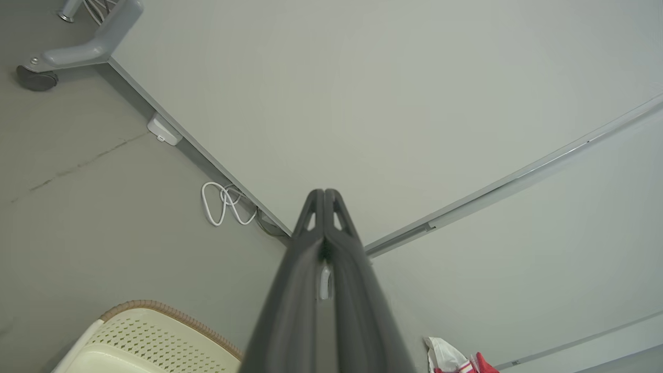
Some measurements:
Query: I wonder if pixel [375, 183] is further away from the camera than pixel [373, 118]. Return JSON.
Result: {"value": true}
Query: how far is it pixel [116, 231] to pixel [452, 304]
Use centimetres. Return JSON.
Result: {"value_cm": 121.2}
Query: Could you check if pixel [116, 231] is closer to the camera than 80 cm? Return JSON.
Result: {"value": true}
Query: depth from camera for pixel [74, 303]
Use centimetres. Return JSON.
Result: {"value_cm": 40.6}
Query: How far does pixel [74, 303] sit from pixel [373, 118], in centimetres? Return JSON.
Result: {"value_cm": 73.0}
